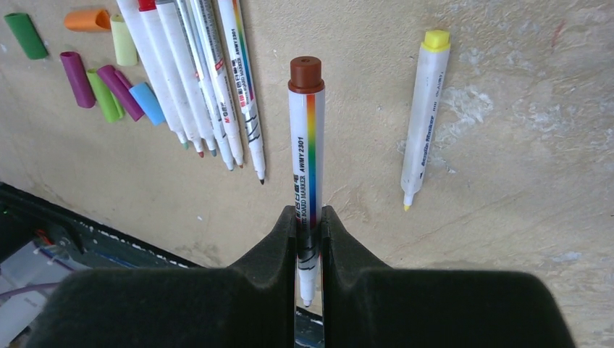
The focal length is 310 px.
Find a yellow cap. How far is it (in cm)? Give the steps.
Position in the image: (436, 43)
Endpoints: (423, 41), (449, 41)
Span in pixels = 449 − 423 = 26 px
True span ≈ 1.1 cm
Depth = focal length × true span / span in pixels = 310 × 1.1 / 26 = 13.1 cm
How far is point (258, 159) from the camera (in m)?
0.222
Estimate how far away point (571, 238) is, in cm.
18.4
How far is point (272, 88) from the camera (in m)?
0.192
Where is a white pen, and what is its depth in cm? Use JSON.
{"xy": [220, 90], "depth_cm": 19.4}
